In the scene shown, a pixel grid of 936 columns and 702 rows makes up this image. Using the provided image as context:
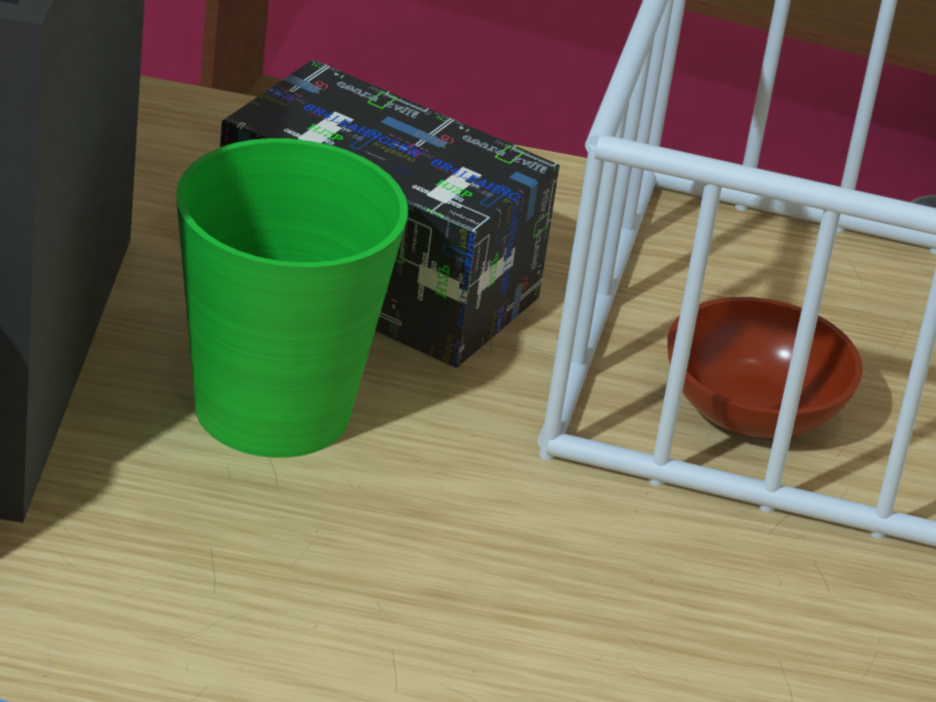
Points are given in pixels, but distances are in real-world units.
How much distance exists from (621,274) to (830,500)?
0.17m

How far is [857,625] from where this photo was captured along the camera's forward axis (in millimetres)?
1176

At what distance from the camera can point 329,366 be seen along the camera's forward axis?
119.1 cm

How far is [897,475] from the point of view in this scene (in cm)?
120.2

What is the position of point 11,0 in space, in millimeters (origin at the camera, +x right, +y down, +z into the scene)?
(-188, -144, 1256)

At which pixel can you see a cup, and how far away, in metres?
(277, 314), 1.165 metres

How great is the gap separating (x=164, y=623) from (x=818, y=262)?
0.28 meters

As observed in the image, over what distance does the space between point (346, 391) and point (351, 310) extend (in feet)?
0.16

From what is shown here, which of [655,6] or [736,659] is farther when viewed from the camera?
[655,6]

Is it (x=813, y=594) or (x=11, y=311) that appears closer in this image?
(x=11, y=311)

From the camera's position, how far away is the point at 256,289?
3.800ft

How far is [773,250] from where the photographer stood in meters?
1.38

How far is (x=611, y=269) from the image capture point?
1.31m

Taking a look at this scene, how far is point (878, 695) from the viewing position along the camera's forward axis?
1144mm

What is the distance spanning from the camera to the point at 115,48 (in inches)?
47.48

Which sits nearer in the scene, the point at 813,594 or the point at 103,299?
the point at 813,594

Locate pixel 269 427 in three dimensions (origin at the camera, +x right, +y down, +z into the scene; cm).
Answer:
(-7.8, 3.0, 120.7)

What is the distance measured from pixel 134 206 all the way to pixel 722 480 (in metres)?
0.30
